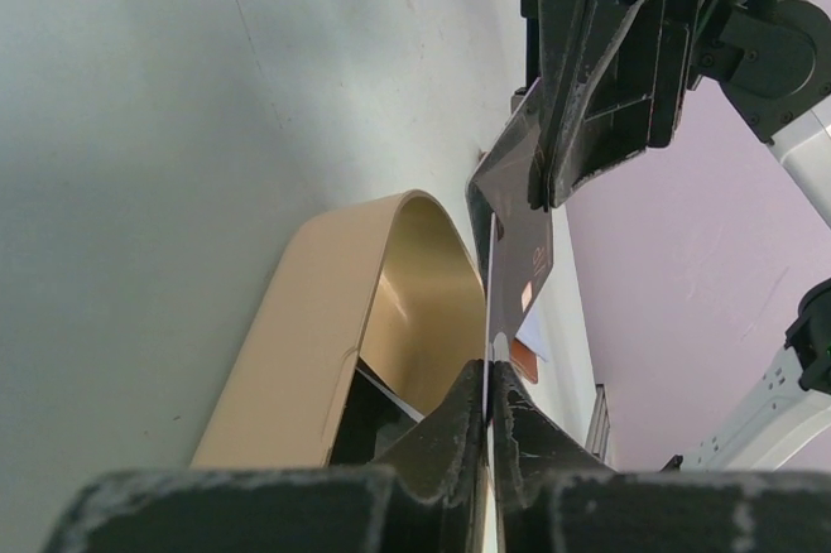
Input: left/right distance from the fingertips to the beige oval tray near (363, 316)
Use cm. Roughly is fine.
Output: left by 3
